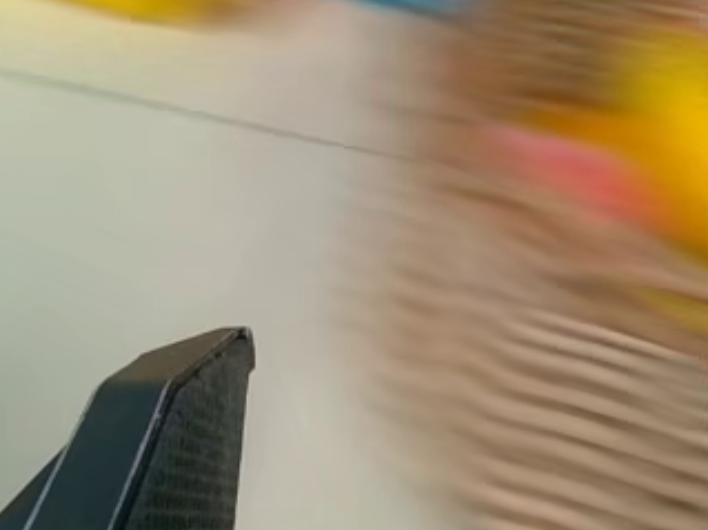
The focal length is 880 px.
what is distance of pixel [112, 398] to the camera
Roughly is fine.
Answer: 8 cm
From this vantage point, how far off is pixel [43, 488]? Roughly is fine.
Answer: 7 cm
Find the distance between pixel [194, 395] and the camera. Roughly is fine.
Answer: 8 cm
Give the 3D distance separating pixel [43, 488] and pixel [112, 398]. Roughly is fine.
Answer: 1 cm
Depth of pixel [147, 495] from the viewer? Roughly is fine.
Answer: 7 cm
